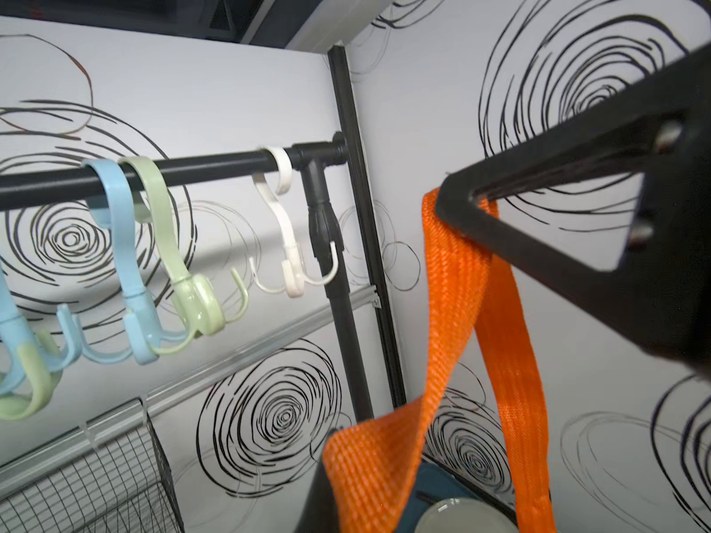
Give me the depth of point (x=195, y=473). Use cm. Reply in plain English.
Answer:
Looks like 53.8 centimeters.
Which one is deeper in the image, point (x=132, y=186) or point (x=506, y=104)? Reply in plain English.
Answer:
Point (x=506, y=104), I'd say.
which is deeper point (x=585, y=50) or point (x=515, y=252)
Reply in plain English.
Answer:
Point (x=585, y=50), I'd say.
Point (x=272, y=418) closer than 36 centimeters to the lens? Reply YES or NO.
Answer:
NO
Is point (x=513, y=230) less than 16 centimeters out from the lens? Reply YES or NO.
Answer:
YES
